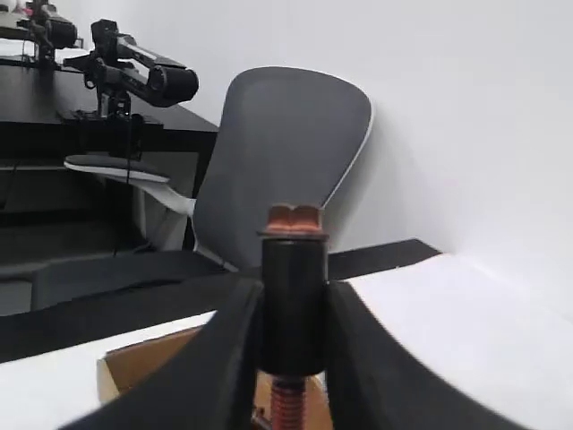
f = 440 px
Work out how far the sleeved bolt near [292, 278] is from the camera's viewpoint. I need it in millimeters. Reply in plain English.
Answer: The sleeved bolt near [292, 278] has a depth from the camera of 111 millimetres.
Can you tell me whether the spot at pixel [182, 180] or the spot at pixel [491, 141] is closer to the camera? Reply in plain English.
Answer: For the spot at pixel [182, 180] versus the spot at pixel [491, 141], closer to the camera is the spot at pixel [491, 141].
How far from the camera would you say the spot at pixel [92, 288] is (millimeters)? Reply in plain English.
Answer: From the lens, the spot at pixel [92, 288] is about 977 millimetres away.
I want the one farther from the camera, the spot at pixel [80, 393] or the spot at pixel [141, 242]. Reply in plain English.
Answer: Out of the spot at pixel [80, 393] and the spot at pixel [141, 242], the one further from the camera is the spot at pixel [141, 242].
Depth of the spot at pixel [551, 117] from the viewer (millimeters)? Reply in plain English.
Answer: The distance from the camera to the spot at pixel [551, 117] is 645 millimetres.
Give me the depth of the spot at pixel [228, 282]. I need it in millimeters. Reply in plain English.
Answer: The camera depth at the spot at pixel [228, 282] is 568 millimetres.
Compute the norm of the vector from the spot at pixel [491, 141] to the spot at pixel [228, 282]. I need it in millimeters. Reply in plain English.
Answer: From the spot at pixel [491, 141] to the spot at pixel [228, 282] it is 478 millimetres.
